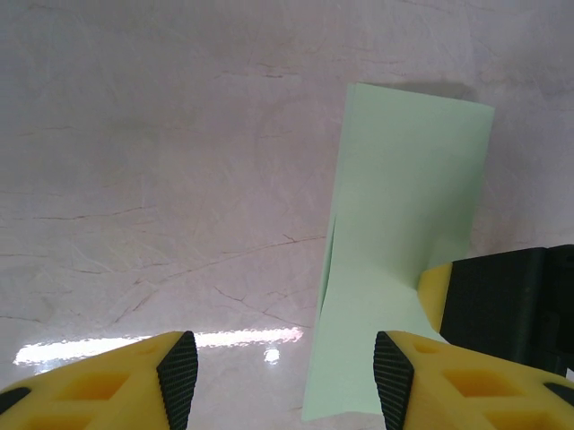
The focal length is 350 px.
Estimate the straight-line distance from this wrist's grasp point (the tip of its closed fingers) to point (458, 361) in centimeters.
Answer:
4.2

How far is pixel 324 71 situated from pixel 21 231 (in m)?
0.15

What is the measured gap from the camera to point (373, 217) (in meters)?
0.20

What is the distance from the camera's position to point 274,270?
0.587 feet

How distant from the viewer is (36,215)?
0.13 m

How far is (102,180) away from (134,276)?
0.04 meters

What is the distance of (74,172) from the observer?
0.446ft

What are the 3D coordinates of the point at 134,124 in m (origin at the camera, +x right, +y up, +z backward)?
(-0.060, 0.037, -0.142)

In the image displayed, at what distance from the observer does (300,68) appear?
0.544 ft

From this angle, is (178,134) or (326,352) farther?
(326,352)

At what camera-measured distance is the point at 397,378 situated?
0.253 ft

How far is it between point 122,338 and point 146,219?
2.12 inches

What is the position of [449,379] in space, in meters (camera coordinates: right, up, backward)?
(0.033, -0.032, -0.068)

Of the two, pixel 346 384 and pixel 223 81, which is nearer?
pixel 223 81

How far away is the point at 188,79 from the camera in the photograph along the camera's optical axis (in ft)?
0.48

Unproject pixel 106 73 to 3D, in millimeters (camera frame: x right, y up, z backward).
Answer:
(-68, 55, -135)

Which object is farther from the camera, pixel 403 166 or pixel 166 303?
pixel 403 166

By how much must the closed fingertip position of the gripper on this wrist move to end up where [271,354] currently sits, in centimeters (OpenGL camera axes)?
(-0.6, -3.8, -9.4)

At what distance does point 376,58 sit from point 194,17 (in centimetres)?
9.3

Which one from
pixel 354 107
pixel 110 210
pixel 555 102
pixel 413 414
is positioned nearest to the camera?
pixel 413 414

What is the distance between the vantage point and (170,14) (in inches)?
5.51

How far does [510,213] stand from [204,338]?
0.22m

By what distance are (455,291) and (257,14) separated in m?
0.16

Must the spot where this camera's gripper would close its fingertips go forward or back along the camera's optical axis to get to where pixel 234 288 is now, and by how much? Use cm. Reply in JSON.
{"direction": "forward", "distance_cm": 7.9}

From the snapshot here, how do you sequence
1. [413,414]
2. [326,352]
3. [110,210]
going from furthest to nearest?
[326,352]
[110,210]
[413,414]

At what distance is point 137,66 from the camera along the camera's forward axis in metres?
0.14

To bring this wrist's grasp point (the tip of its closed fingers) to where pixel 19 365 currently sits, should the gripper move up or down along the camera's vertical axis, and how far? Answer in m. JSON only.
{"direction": "down", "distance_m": 0.025}
